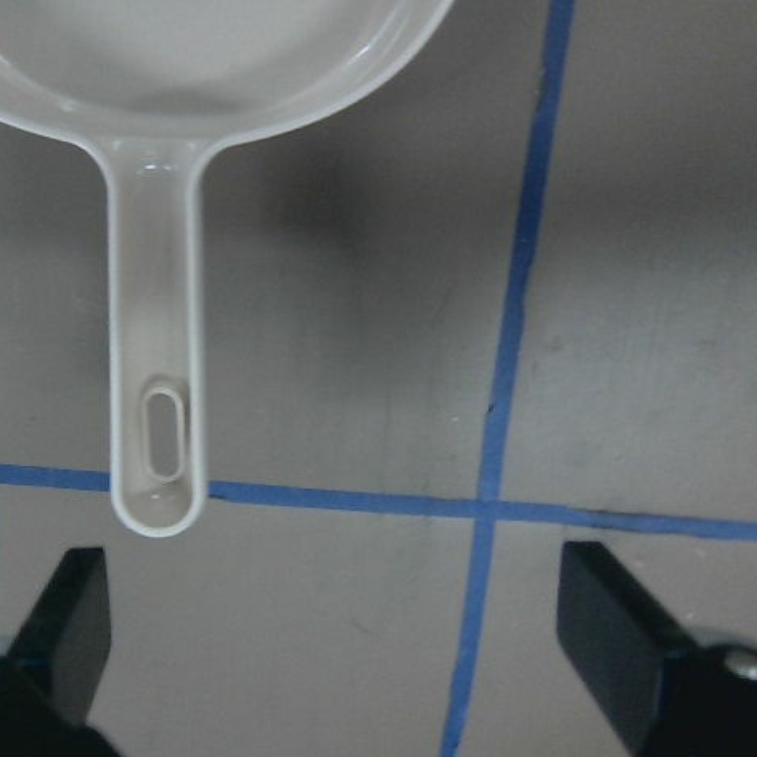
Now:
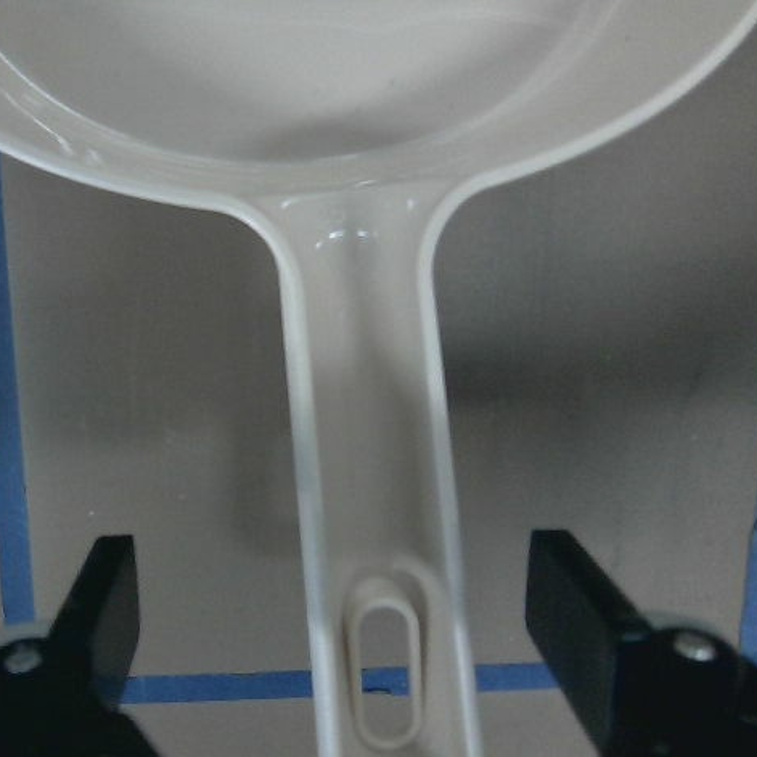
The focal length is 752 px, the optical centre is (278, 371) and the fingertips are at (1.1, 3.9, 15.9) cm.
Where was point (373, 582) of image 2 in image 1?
[158, 381]
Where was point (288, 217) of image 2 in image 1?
[116, 153]
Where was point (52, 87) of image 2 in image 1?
[0, 50]
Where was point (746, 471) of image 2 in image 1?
[483, 370]
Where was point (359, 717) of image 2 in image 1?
[145, 458]
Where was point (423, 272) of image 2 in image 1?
[188, 200]
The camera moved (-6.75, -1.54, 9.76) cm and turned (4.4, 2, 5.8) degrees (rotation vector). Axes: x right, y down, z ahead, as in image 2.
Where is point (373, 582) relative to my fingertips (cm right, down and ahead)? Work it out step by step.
In image 1: (158, 381)
Lens distortion: small
Without the rotation = (158, 381) rotated by (-4.4, -2, -5.8) degrees = (135, 453)
Parallax in x = 135 − 373 = -238 px
Pixels from centre = 135 − 278 = -143 px
Depth = (focal length × move right − pixels from centre × move ahead) / parallax = (752 × (-6.75) − (-143) × 9.76) / (-238) = (-5076 − (-1395.68)) / (-238) = -3680.32 / (-238) = 15.5 cm
Right of the camera = (x − centre x) × depth / focal length = (373 − 278) × 15.5 / 752 = 2.0 cm
Down from the camera = (y − centre y) × depth / focal length = (582 − 371) × 15.5 / 752 = 4.3 cm
Offset = (right, down, depth) − fingertips = (2.0, 4.3, 15.5) − (1.1, 3.9, 15.9) = (0.9, 0.4, -0.4) cm
Between the fingers? yes
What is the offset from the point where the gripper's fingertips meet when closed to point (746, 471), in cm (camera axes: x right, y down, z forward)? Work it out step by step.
In image 1: (483, 370)
Lens distortion: small
Without the rotation = (483, 370) rotated by (-4.4, -2, -5.8) degrees = (457, 408)
Parallax in x = 457 − 746 = -289 px
Pixels from centre = 457 − 278 = 179 px
Depth = (focal length × move right − pixels from centre × move ahead) / parallax = (752 × (-6.75) − 179 × 9.76) / (-289) = (-5076 − 1747.04) / (-289) = -6823.04 / (-289) = 23.6 cm
Right of the camera = (x − centre x) × depth / focal length = (746 − 278) × 23.6 / 752 = 14.7 cm
Down from the camera = (y − centre y) × depth / focal length = (471 − 371) × 23.6 / 752 = 3.1 cm
Offset = (right, down, depth) − fingertips = (14.7, 3.1, 23.6) − (1.1, 3.9, 15.9) = (13.6, -0.8, 7.7) cm
Between the fingers? no
